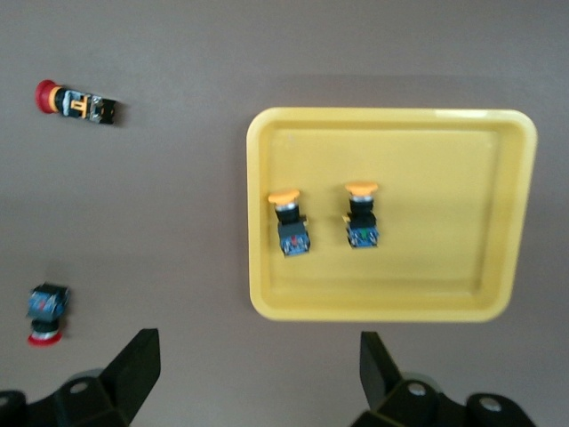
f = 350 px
The width of the yellow tray is 33.5 cm.
By my estimate, the yellow tray is 45.8 cm from the camera.
